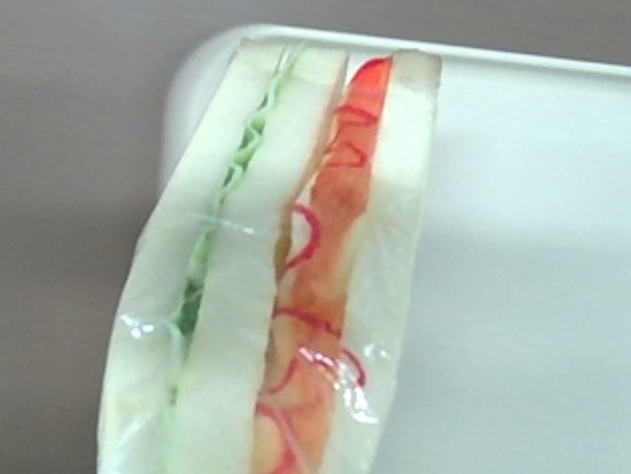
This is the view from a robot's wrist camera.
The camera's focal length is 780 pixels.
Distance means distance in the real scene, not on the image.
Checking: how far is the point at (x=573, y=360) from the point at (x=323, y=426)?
22.6 centimetres
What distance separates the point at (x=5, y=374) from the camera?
29.6 centimetres
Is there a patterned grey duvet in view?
nope
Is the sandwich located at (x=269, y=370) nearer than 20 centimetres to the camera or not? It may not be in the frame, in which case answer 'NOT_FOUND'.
yep
